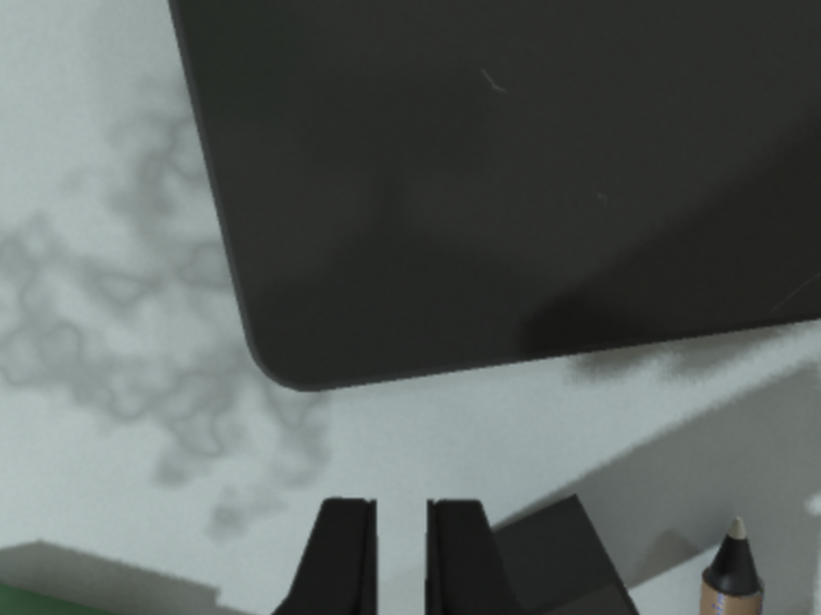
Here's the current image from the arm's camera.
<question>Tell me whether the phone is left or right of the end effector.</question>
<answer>right</answer>
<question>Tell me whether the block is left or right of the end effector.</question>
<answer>right</answer>
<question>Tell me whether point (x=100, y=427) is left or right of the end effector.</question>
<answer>left</answer>
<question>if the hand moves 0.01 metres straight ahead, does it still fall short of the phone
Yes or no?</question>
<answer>yes</answer>
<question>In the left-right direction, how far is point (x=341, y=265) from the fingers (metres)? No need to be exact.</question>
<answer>left: 0.01</answer>
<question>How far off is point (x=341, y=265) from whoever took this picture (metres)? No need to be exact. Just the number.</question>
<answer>0.11</answer>
